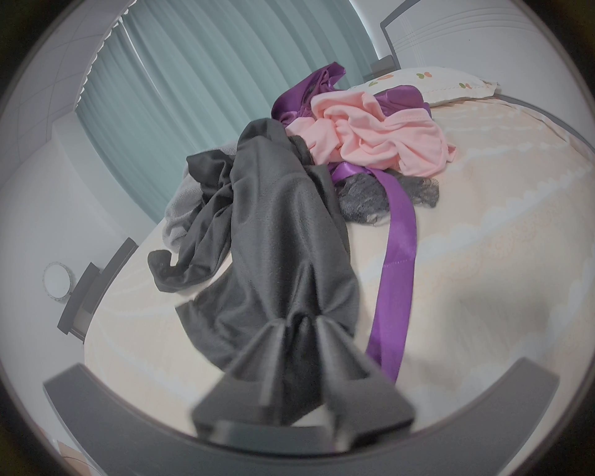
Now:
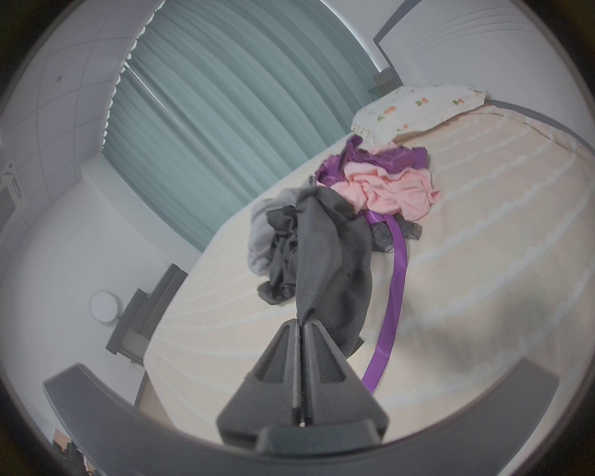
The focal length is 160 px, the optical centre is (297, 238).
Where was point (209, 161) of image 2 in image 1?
[178, 126]
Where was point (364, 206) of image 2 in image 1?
[335, 155]
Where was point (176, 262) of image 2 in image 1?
[132, 237]
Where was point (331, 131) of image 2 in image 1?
hidden
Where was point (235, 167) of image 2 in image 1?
[205, 135]
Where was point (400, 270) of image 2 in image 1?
[401, 262]
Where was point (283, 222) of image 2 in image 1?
[211, 170]
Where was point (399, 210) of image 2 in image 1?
[395, 160]
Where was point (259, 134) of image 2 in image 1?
[236, 102]
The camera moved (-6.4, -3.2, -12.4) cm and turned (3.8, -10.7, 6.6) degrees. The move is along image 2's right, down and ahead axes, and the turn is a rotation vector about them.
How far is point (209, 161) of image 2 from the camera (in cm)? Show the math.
Match in image 1: (178, 126)
Lens distortion: too large to triangulate
Depth: about 149.6 cm
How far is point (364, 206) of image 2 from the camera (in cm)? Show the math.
Match in image 1: (335, 155)
Lens distortion: too large to triangulate
Depth: about 29.3 cm
